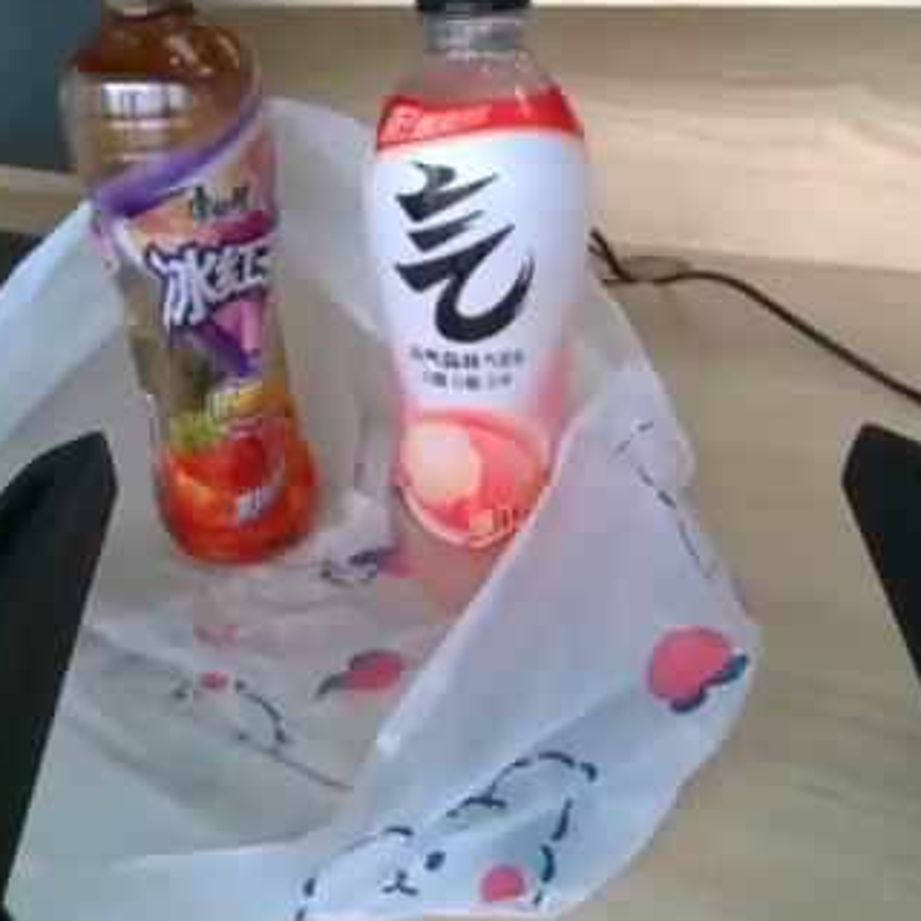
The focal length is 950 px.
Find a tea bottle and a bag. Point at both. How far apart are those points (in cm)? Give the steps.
Tea bottle: pixel (194, 269), depth ≈ 29.7 cm
Bag: pixel (482, 815), depth ≈ 24.4 cm
Difference across the image ≈ 17.7 cm
Depth difference = 29.7 - 24.4 = 5.3 cm
Total distance = sqrt(difference across the image^2 + depth difference^2) = sqrt(17.7^2 + 5.3^2) = 18.5 cm
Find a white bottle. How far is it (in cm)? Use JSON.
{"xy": [482, 283], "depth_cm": 25.6}
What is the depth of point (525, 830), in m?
0.245
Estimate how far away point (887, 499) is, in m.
0.109
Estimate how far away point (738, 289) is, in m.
0.553
